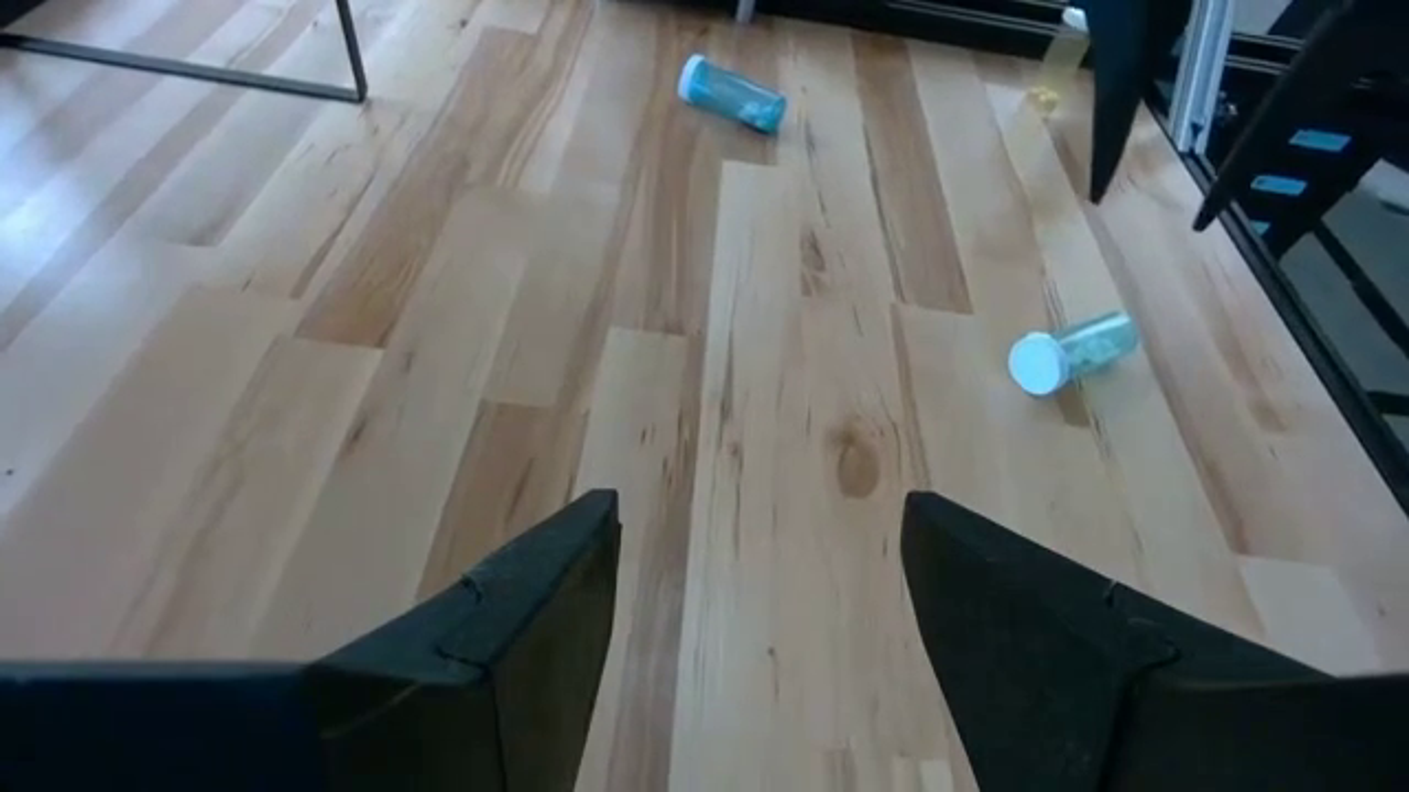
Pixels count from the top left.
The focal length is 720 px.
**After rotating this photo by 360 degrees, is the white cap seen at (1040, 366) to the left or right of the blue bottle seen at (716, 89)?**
Right.

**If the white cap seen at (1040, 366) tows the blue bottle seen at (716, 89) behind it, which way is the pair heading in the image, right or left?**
Right.

